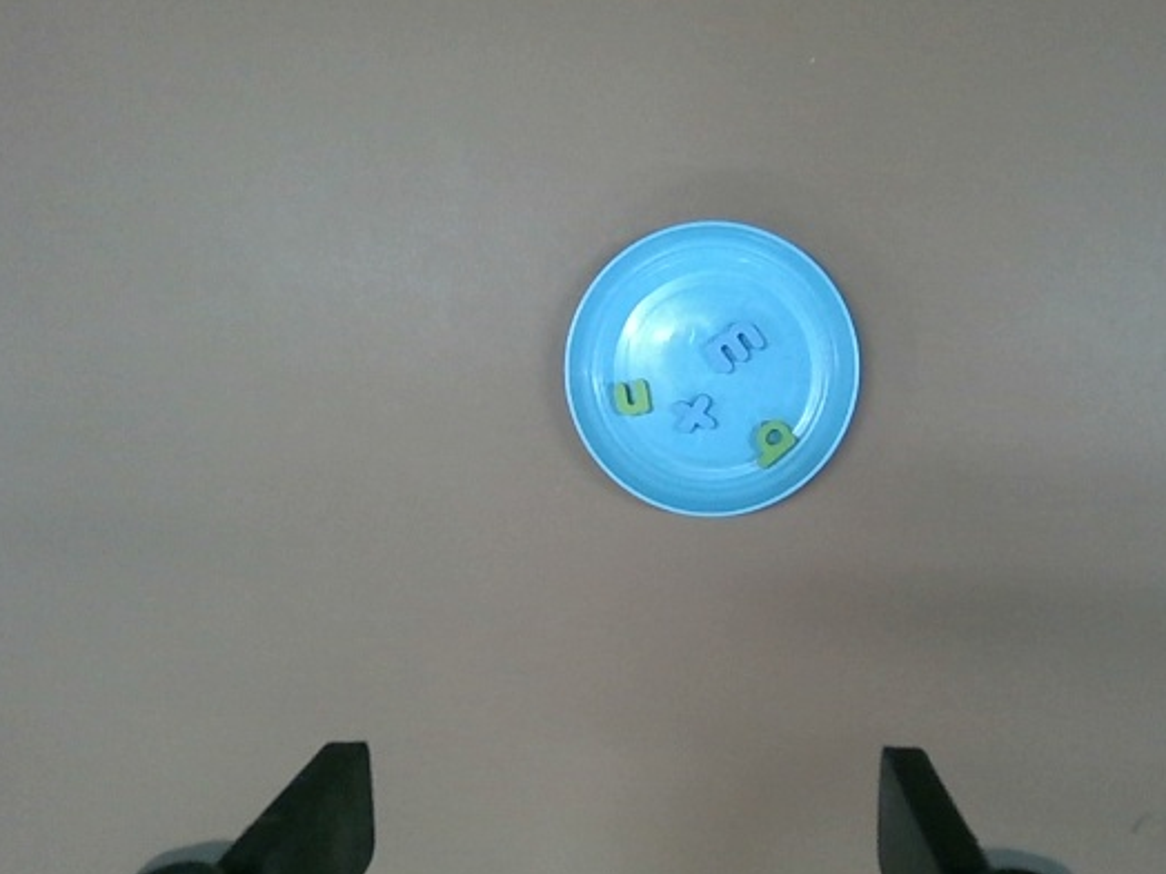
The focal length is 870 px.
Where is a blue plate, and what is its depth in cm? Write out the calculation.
Pixel: (713, 354)
Edge pixels: (566, 369), (857, 369)
Size in the image = 857 − 566 = 291 px
True size ≈ 19.9 cm
Depth = focal length × true size ÷ size in the image = 870 × 19.9 ÷ 291 = 59.5 cm
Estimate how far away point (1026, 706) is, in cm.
63.1
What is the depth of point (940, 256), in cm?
59.3
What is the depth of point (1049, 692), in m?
0.629
